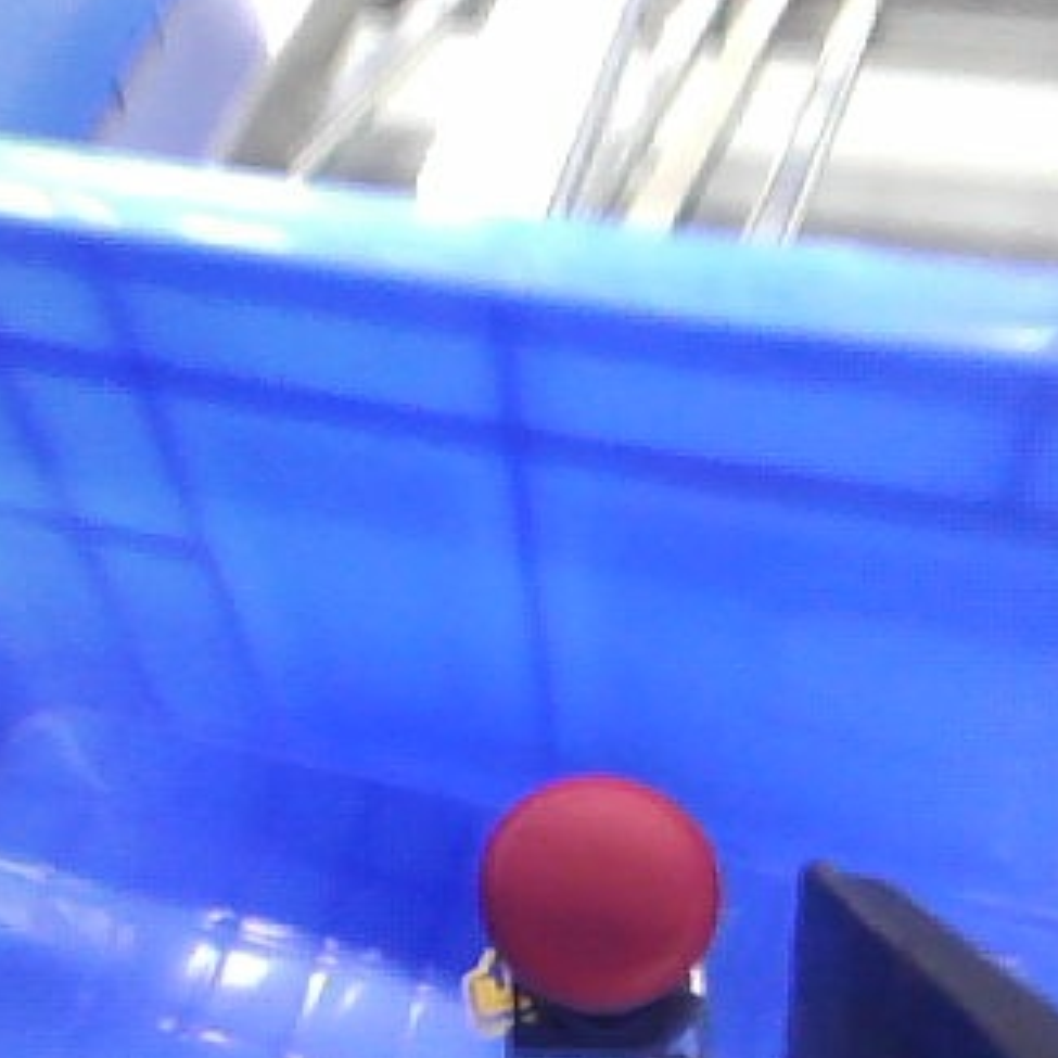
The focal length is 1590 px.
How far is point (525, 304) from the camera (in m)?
0.211
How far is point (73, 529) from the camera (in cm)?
30.3
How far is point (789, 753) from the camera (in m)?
0.282
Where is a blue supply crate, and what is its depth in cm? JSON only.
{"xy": [89, 555], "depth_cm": 30.9}
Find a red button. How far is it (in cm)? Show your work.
Pixel: (603, 887)
Opposite edges: (483, 893), (717, 893)
Size in pixels = 717 − 483 = 234 px
Actual size ≈ 3.6 cm
Distance from the camera = focal length × actual size ÷ size in pixels = 1590 × 3.6 ÷ 234 = 24.5 cm
